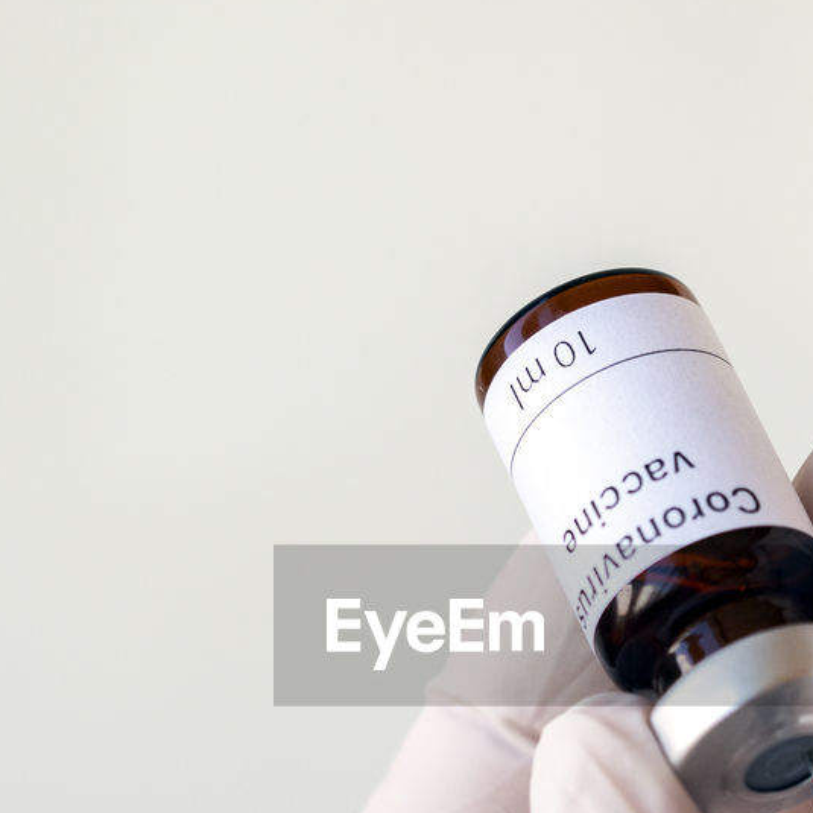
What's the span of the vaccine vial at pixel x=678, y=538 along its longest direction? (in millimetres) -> 50
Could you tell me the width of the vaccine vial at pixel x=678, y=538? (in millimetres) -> 22
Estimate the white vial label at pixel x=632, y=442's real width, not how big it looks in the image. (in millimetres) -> 23
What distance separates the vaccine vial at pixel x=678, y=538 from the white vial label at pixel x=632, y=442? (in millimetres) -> 10
